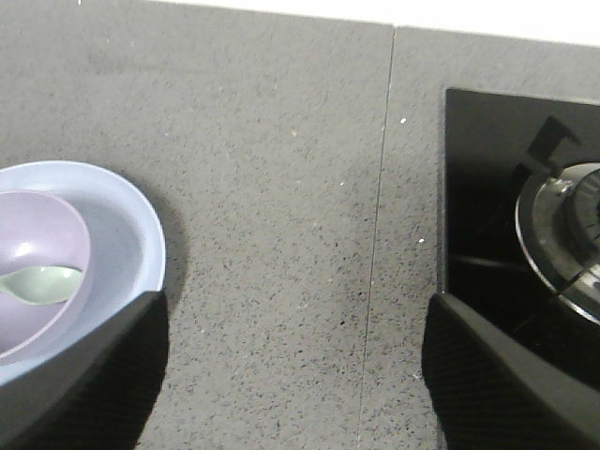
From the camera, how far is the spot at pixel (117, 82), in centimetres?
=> I'd say 51.8 cm.
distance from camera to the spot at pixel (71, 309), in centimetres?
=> The spot at pixel (71, 309) sits about 31.5 cm away.
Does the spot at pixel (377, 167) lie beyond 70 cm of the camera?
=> No
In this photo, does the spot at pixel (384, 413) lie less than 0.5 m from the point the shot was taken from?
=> Yes
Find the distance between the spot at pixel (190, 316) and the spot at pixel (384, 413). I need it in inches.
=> Straight line: 6.4 in.
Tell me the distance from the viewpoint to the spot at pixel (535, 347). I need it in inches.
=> 13.8 in from the camera.
